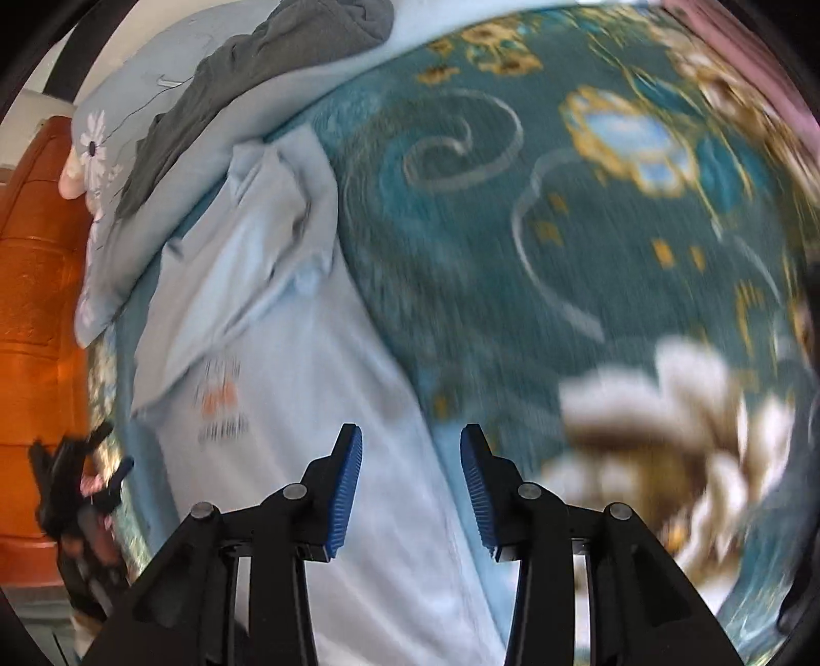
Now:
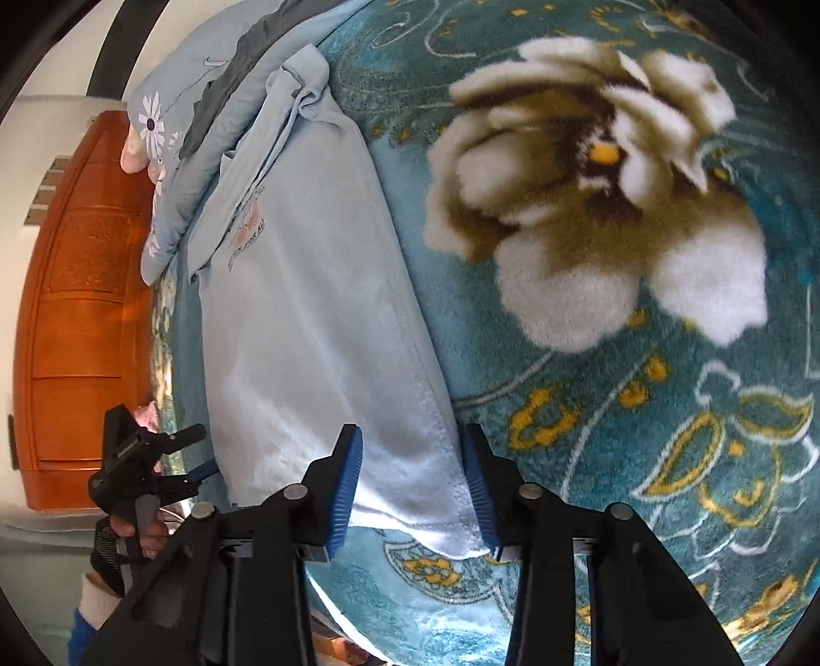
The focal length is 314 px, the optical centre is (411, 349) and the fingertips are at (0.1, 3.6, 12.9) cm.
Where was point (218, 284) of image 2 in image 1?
[185, 449]
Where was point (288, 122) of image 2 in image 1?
[277, 279]
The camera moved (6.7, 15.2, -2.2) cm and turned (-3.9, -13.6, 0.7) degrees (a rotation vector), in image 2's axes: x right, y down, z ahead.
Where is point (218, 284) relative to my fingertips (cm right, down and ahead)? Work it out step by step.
Match in image 1: (185, 449)
Lens distortion: too large to triangulate
Estimated depth ≈ 27.5 cm
Right of the camera ≈ -19.9 cm
Down from the camera ≈ -6.7 cm
From the fingertips = (right, down, depth) − fingertips = (-19.9, -6.7, 27.5) − (0.1, 3.6, 12.9) = (-20.0, -10.3, 14.6) cm
Between the fingers? no
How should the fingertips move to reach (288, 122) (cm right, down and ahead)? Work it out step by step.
Match in image 1: (277, 279)
Lens distortion: too large to triangulate
Estimated depth ≈ 20.1 cm
Right of the camera ≈ -10.5 cm
Down from the camera ≈ -19.4 cm
From the fingertips = (right, down, depth) − fingertips = (-10.5, -19.4, 20.1) − (0.1, 3.6, 12.9) = (-10.6, -23.0, 7.2) cm
Between the fingers? no
